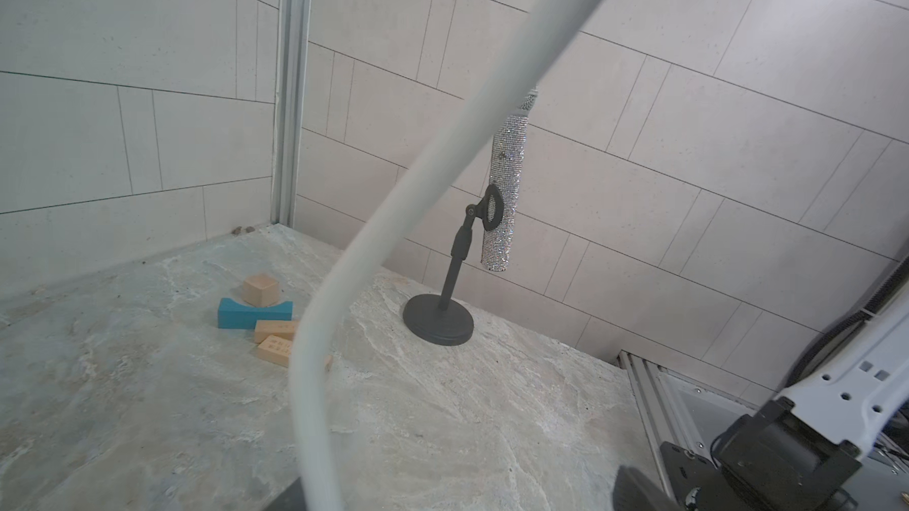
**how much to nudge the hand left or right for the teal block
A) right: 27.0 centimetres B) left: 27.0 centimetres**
B) left: 27.0 centimetres

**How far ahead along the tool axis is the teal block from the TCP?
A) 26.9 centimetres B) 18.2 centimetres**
A) 26.9 centimetres

